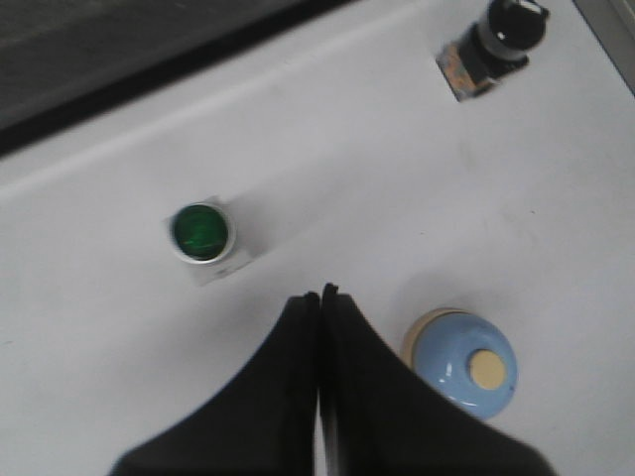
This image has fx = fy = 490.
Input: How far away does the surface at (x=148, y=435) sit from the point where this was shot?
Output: Approx. 25.4 centimetres
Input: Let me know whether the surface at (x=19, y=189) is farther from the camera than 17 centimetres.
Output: Yep
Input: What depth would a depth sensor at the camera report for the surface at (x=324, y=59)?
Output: Approx. 31.1 centimetres
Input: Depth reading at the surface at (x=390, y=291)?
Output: Approx. 29.2 centimetres
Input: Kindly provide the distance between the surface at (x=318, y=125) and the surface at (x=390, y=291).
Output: Approx. 11.1 centimetres
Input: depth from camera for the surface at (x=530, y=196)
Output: Approx. 31.9 centimetres
